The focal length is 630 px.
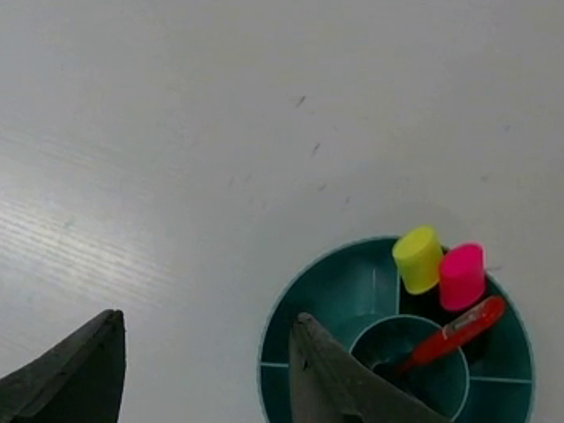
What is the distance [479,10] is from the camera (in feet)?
1.578

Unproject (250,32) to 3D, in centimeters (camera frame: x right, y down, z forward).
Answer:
(-2.4, -13.1, 46.9)

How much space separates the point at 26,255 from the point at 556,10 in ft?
1.391

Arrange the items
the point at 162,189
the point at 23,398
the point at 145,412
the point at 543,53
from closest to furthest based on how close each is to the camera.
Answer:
1. the point at 23,398
2. the point at 145,412
3. the point at 162,189
4. the point at 543,53

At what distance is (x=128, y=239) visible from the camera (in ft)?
1.438

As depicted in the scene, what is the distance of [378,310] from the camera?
374 millimetres

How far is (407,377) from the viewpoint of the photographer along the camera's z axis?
1.114ft

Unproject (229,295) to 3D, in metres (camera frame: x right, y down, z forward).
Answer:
(-0.037, 0.059, 0.435)

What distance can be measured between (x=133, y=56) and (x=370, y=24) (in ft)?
0.576

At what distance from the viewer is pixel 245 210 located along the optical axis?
446mm

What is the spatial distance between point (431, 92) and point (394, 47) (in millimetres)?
43

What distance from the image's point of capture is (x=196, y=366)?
1.395 ft

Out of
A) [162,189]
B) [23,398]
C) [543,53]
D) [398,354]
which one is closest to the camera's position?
[23,398]

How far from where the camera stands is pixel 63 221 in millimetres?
438

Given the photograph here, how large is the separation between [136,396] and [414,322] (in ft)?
0.670

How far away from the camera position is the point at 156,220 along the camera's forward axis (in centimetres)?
44.2

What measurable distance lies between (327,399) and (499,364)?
11.76 inches

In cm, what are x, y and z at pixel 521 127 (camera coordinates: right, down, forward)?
(17.0, -5.9, 46.6)

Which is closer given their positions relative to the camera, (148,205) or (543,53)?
(148,205)

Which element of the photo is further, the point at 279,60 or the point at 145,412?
the point at 279,60

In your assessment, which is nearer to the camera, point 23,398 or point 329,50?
point 23,398

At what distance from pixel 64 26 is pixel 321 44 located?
191 millimetres

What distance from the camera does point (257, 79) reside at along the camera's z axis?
18.25 inches
